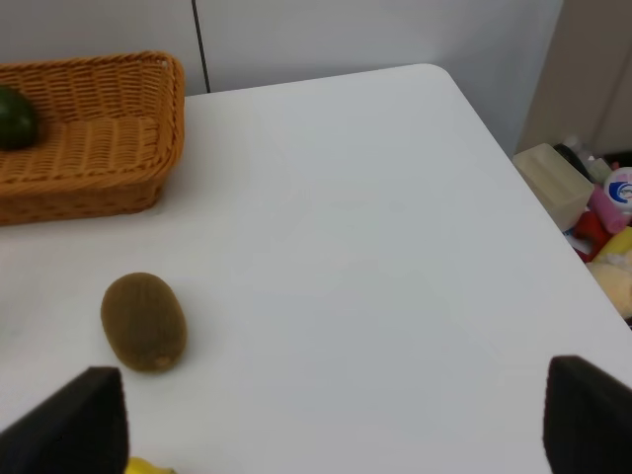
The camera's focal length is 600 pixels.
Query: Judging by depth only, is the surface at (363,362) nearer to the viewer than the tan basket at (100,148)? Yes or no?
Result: yes
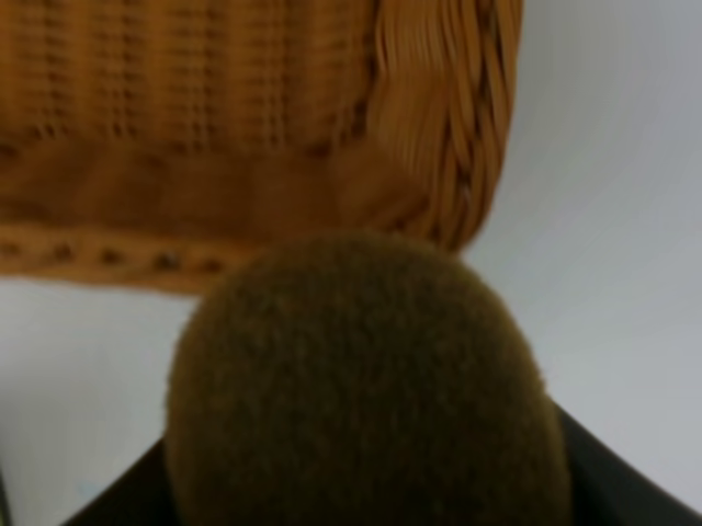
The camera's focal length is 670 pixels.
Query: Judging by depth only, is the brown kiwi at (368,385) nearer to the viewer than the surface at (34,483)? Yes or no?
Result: yes
